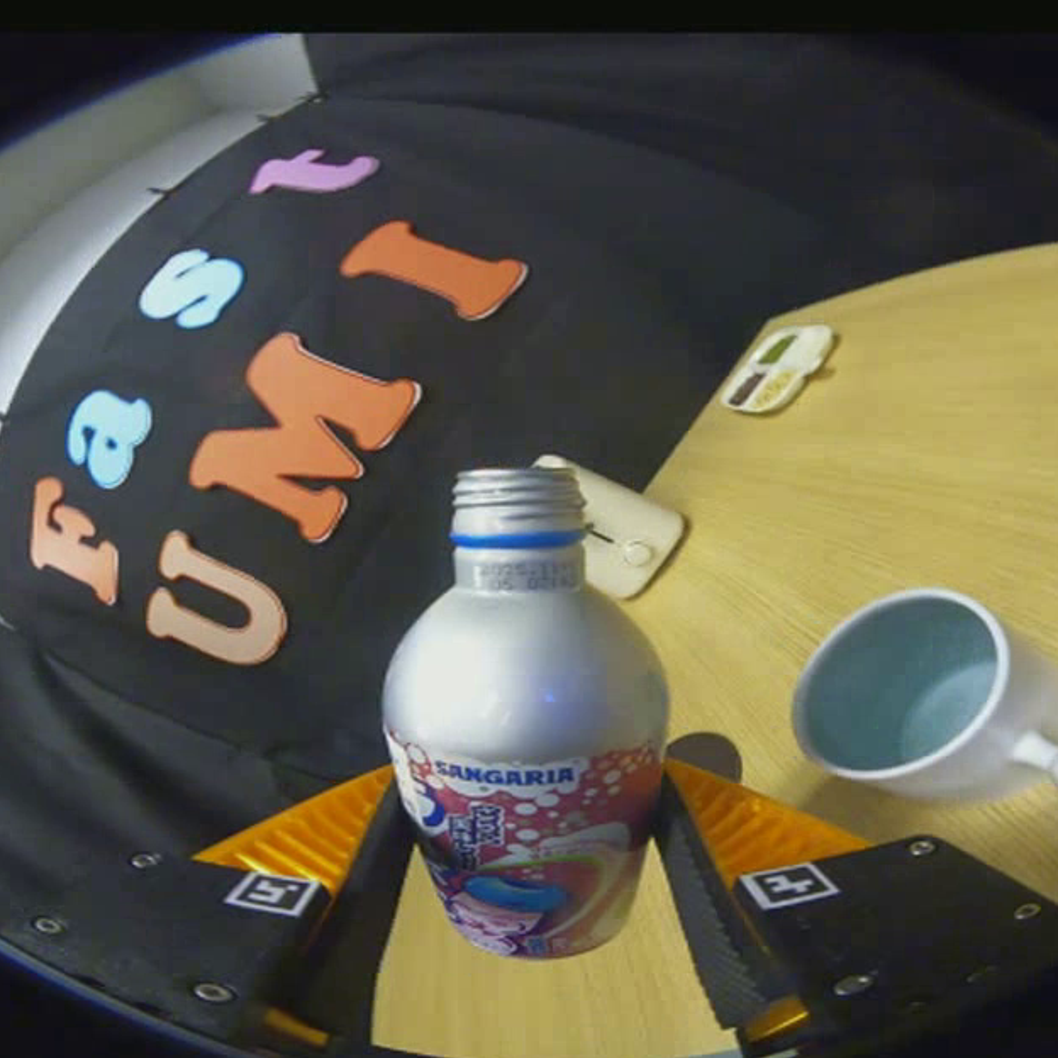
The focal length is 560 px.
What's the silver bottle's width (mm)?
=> 57 millimetres.
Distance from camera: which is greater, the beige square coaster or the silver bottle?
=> The beige square coaster.
